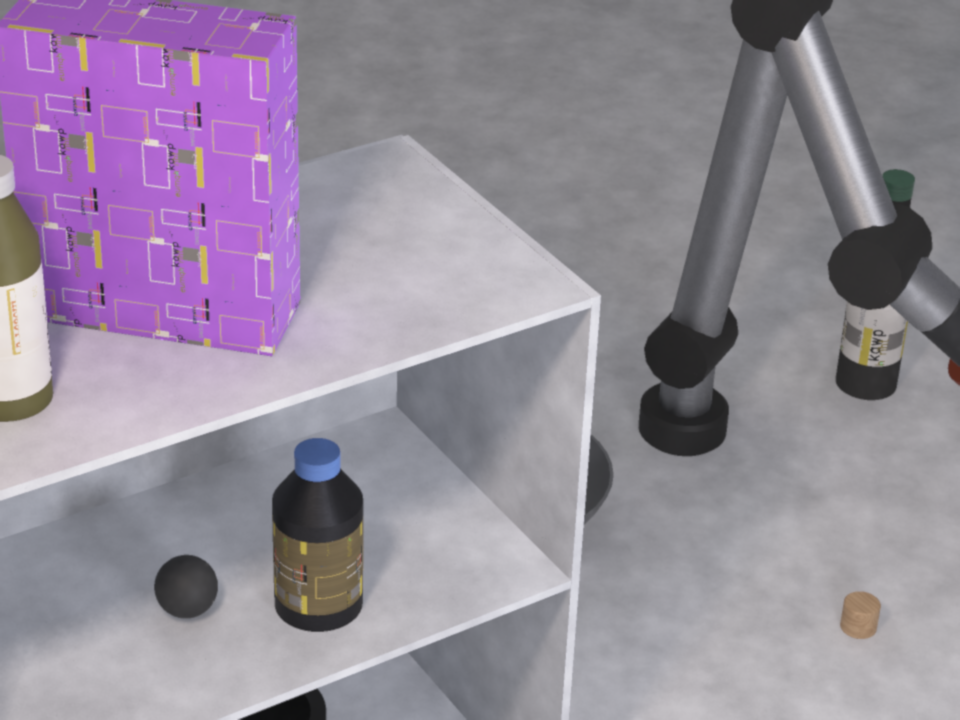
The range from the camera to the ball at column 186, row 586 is one hundred fifty centimetres.
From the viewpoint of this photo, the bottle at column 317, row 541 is one hundred forty-seven centimetres away.
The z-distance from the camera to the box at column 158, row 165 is one hundred thirty-one centimetres.
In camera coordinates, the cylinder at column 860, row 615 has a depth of one hundred eighty-seven centimetres.
